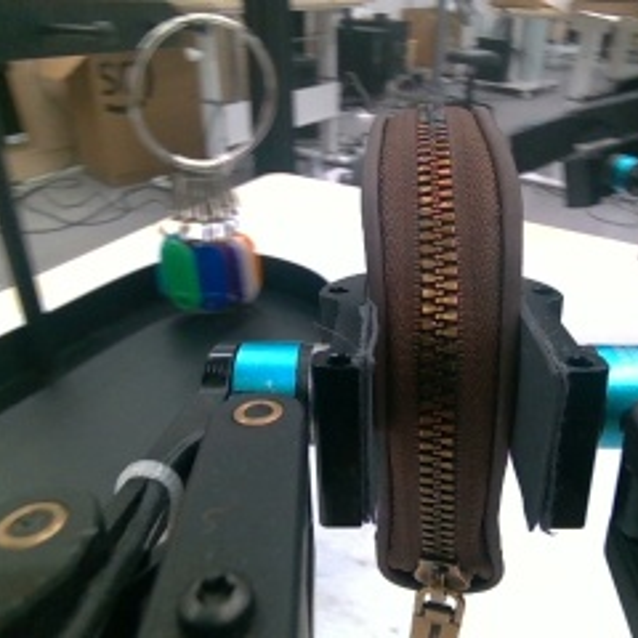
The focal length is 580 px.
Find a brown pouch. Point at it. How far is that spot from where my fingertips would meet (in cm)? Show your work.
Where the fingertips would meet: at (434, 357), depth ≈ 11.4 cm
Brown pouch: at (442, 195), depth ≈ 9.1 cm
Ahead = object depth - fingertip depth = 9.1 - 11.4 = -2.3 cm
Right of the fingertips ≈ -0.1 cm
Down from the fingertips ≈ -2.7 cm
Straight-line distance = √(ahead² + right² + down²) = √((-2.3)² + (-0.1)² + (-2.7)²) = 3.5 cm
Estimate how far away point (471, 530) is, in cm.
9.8
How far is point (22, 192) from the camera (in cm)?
235.1
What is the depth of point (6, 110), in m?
2.361
